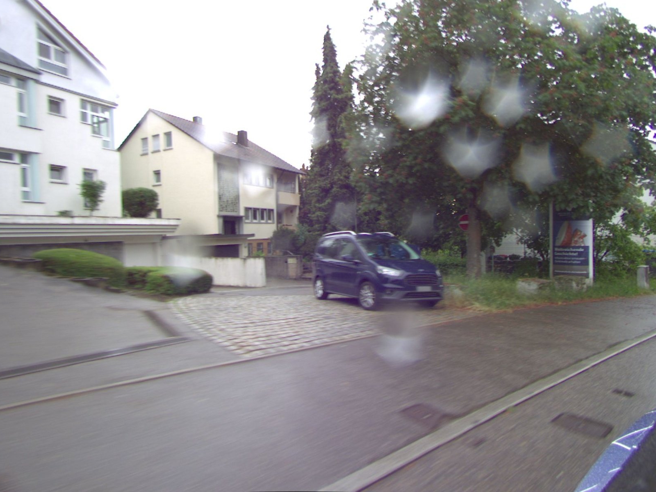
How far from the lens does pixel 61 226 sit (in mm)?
15241

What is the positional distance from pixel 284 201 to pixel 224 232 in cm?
754

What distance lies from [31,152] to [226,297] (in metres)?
11.0

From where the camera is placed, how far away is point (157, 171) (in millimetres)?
29406

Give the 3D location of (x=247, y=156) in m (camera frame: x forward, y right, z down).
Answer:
(29.12, -5.88, -6.25)

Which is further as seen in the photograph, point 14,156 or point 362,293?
point 14,156

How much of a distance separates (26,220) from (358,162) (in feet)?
39.3

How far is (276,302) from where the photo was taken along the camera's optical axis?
9.29 m

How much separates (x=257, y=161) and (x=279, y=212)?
762cm

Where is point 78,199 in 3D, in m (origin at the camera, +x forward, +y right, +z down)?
(16.94, -10.83, -1.94)

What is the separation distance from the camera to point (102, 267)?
30.1ft

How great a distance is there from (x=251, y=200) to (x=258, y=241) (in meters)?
3.10

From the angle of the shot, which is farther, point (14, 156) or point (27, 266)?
point (14, 156)

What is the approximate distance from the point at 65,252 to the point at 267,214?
22955 millimetres

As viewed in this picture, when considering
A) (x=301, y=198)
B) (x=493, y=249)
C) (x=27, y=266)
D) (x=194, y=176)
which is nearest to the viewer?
(x=27, y=266)

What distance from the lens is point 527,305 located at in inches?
372

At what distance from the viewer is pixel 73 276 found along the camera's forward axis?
8.57m

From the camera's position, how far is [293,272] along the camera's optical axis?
78.4 ft

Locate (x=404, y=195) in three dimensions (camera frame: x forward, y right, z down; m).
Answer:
(13.94, 2.55, -1.63)

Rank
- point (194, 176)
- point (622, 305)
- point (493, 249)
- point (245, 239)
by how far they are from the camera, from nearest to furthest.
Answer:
1. point (622, 305)
2. point (493, 249)
3. point (245, 239)
4. point (194, 176)

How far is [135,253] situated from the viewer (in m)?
19.9

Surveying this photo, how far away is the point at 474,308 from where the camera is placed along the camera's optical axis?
28.7ft

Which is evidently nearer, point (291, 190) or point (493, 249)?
point (493, 249)
